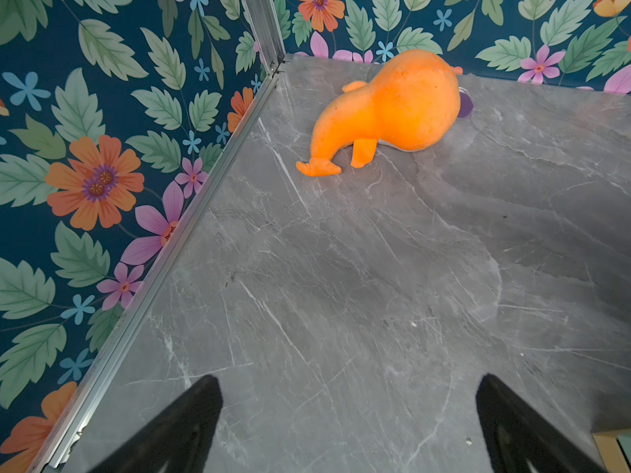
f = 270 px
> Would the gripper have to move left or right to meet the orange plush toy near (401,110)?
Right
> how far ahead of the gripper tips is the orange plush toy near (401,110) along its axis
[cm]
28.6 centimetres
